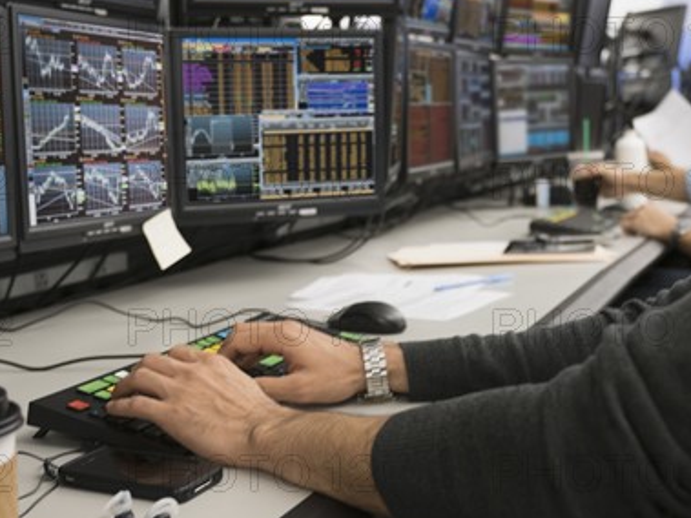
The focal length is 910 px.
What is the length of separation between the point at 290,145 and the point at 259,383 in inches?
34.5

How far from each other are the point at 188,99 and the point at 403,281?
0.55 metres

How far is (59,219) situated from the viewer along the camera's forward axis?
1467 mm

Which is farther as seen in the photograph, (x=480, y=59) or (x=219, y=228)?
(x=480, y=59)

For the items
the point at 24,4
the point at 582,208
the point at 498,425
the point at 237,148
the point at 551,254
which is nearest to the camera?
the point at 498,425

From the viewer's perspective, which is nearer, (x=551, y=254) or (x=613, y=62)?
(x=551, y=254)

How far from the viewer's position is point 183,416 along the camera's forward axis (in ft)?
3.02

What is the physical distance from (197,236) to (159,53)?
0.45m

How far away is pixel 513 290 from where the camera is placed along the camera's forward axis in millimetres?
1758

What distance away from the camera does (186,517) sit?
2.63ft

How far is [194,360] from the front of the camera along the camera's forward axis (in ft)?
3.30

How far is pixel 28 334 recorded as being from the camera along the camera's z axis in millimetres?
1428

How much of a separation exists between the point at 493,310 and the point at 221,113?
0.65 m

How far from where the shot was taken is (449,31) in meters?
2.90

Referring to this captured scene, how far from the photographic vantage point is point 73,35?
1463 mm

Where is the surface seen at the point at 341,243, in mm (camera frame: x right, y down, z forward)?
(-10, -40, 2342)

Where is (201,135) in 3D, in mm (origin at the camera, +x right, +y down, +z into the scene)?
(-281, -240, 1756)

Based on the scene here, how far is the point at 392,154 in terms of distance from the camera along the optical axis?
7.87 ft

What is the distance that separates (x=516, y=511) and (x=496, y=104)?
2.41 meters

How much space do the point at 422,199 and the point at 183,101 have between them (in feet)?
4.53

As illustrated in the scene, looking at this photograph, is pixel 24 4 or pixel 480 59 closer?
pixel 24 4

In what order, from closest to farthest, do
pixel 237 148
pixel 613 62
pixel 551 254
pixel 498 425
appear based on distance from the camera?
pixel 498 425 < pixel 237 148 < pixel 551 254 < pixel 613 62

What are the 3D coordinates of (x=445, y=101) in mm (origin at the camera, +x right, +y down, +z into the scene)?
(301, -475, 2733)
